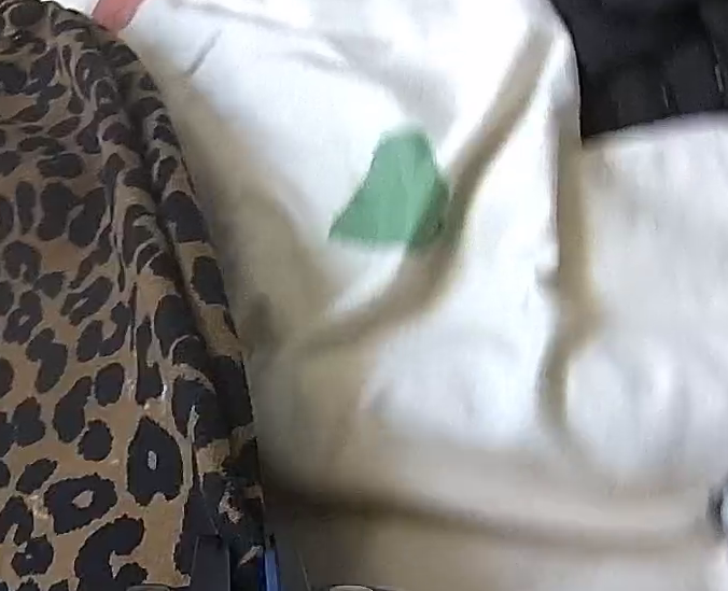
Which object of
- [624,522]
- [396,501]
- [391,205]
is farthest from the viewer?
[391,205]

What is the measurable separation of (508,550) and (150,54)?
281mm

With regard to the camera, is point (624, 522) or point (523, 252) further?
point (523, 252)

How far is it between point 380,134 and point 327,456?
105mm

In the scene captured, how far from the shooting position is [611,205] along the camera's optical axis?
20.7 centimetres

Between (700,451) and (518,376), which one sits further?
(518,376)

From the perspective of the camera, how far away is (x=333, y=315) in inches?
8.69

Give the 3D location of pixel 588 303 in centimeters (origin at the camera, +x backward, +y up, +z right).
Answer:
(-19.3, -0.1, 5.5)

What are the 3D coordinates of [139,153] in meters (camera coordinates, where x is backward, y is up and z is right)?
(-0.248, 0.046, -0.070)

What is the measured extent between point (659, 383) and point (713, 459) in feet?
0.074

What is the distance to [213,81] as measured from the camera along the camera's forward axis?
0.317 metres

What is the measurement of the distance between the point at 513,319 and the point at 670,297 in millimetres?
39

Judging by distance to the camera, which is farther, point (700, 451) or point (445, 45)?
point (445, 45)

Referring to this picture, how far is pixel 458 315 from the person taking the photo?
202mm

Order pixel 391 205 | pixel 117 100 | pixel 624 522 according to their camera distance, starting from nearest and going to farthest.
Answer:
pixel 624 522, pixel 391 205, pixel 117 100

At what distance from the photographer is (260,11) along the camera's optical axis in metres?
0.331

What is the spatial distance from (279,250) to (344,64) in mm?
80

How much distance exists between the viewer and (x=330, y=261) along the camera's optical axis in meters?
0.233

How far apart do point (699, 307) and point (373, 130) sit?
12.1cm

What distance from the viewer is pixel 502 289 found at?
19.9 centimetres

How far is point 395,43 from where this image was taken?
0.275 metres

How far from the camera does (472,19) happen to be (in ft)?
0.853

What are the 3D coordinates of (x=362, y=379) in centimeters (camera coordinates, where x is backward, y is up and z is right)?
(-20.9, -2.2, 0.0)
